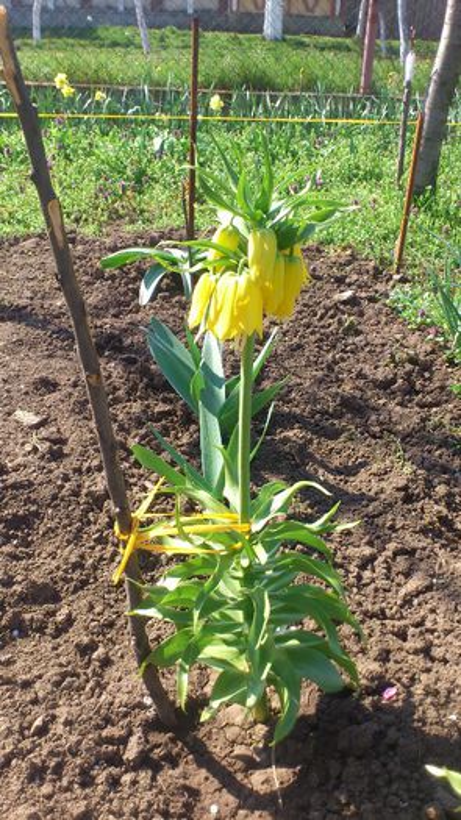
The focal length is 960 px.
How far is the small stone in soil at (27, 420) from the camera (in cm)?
325.1
